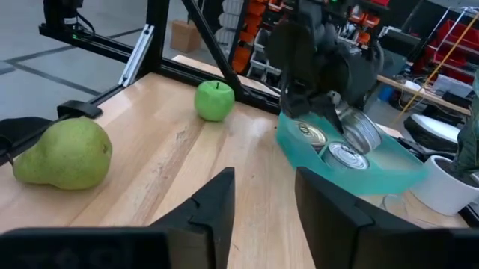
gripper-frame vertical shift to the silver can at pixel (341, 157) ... 13.6 cm down
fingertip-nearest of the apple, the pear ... The pear
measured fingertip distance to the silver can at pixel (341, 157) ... 37.7 cm
